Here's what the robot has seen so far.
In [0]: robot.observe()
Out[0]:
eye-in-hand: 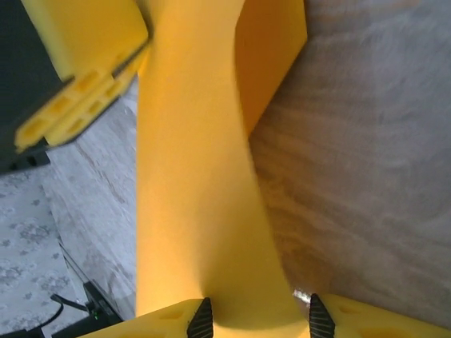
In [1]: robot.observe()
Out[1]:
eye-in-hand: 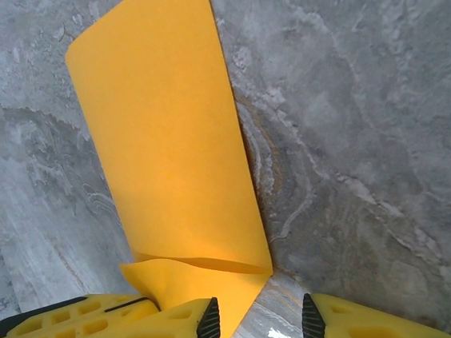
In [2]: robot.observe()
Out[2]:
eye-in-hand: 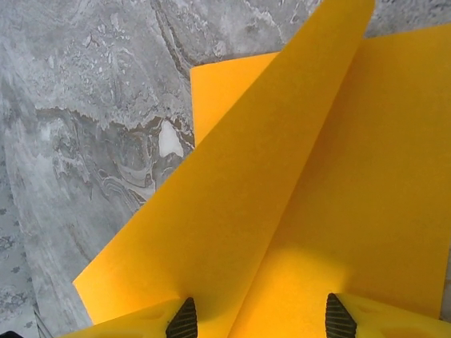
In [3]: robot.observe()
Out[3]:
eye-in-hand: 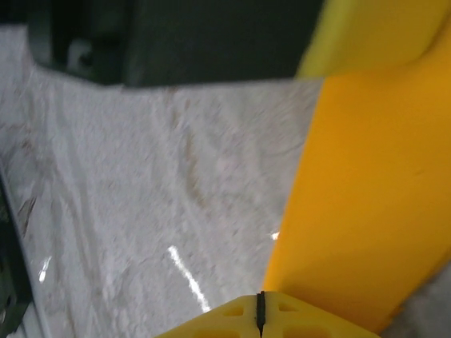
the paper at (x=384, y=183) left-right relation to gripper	right
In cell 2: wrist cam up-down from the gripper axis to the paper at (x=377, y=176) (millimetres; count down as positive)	-41
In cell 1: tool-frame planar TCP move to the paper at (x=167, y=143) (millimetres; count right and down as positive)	-35, -38
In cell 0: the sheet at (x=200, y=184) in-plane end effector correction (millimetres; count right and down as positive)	-20, -30
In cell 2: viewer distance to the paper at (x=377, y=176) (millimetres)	81
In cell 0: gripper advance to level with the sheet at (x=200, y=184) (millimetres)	26
